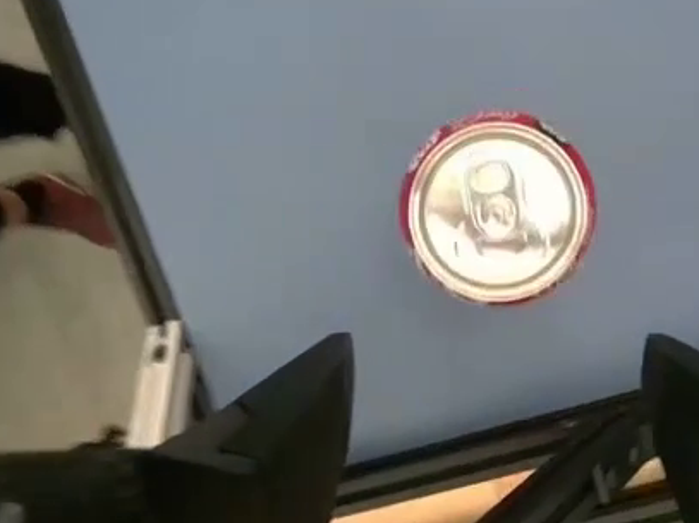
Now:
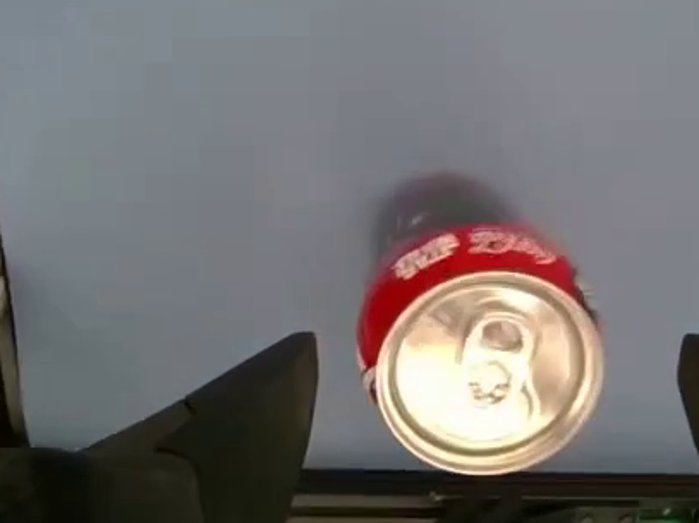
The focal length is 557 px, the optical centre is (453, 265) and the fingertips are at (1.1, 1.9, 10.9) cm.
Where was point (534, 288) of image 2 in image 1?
[503, 135]
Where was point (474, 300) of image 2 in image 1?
[464, 162]
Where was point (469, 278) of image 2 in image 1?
[454, 147]
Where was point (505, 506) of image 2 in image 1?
[632, 413]
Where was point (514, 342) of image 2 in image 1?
[505, 180]
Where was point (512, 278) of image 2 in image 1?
[484, 134]
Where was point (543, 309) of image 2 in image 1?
[516, 148]
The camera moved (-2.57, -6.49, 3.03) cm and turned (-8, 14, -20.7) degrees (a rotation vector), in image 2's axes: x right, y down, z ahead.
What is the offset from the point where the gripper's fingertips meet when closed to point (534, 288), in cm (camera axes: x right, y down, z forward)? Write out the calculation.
Same point in image 1: (503, 135)
Lens distortion: small
With the camera's turn undone = (503, 135) rotated by (8, -14, 20.7) degrees = (427, 54)
Parallax in y = 54 − 288 = -234 px
Pixels from centre = 54 − 265 = -211 px
Depth = (focal length × move down − pixels from centre × move ahead) ÷ parallax = (557 × (-6.49) − (-211) × 3.03) ÷ (-234) = (-3614.93 − (-639.33)) ÷ (-234) = -2975.6 ÷ (-234) = 12.7 cm
Right of the camera = (x − centre x) × depth ÷ focal length = (534 − 453) × 12.7 ÷ 557 = 1.8 cm
Down from the camera = (y − centre y) × depth ÷ focal length = (288 − 265) × 12.7 ÷ 557 = 0.5 cm
Offset = (right, down, depth) − fingertips = (1.8, 0.5, 12.7) − (1.1, 1.9, 10.9) = (0.7, -1.4, 1.8) cm
Would the fingertips close on that exact spot? no
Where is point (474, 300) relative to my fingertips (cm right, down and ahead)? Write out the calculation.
Same point in image 1: (464, 162)
Lens distortion: small
With the camera's turn undone = (464, 162) rotated by (8, -14, 20.7) degrees = (379, 64)
Parallax in y = 64 − 300 = -236 px
Pixels from centre = 64 − 265 = -201 px
Depth = (focal length × move down − pixels from centre × move ahead) ÷ parallax = (557 × (-6.49) − (-201) × 3.03) ÷ (-236) = (-3614.93 − (-609.03)) ÷ (-236) = -3005.9 ÷ (-236) = 12.7 cm
Right of the camera = (x − centre x) × depth ÷ focal length = (474 − 453) × 12.7 ÷ 557 = 0.5 cm
Down from the camera = (y − centre y) × depth ÷ focal length = (300 − 265) × 12.7 ÷ 557 = 0.8 cm
Offset = (right, down, depth) − fingertips = (0.5, 0.8, 12.7) − (1.1, 1.9, 10.9) = (-0.6, -1.1, 1.8) cm
Would the fingertips close on that exact spot? no
